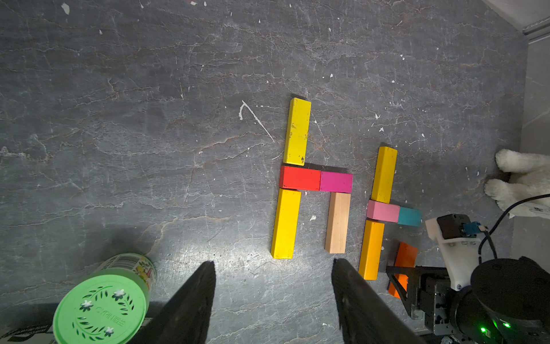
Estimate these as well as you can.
<question>How much reach is still needed along the approach axis to get level with the orange block @ 407,252?</question>
<answer>19 centimetres.</answer>
<question>Sideways, where's the orange block @ 407,252 compared to the fingertips?</question>
<answer>25 centimetres right.</answer>
<question>How far are the fingers' ends from the short pink block @ 382,211?</question>
<answer>30 centimetres.</answer>
<question>Are the jaws nearer the long yellow block @ 289,196 or the teal block @ 409,215?</question>
<answer>The long yellow block.</answer>
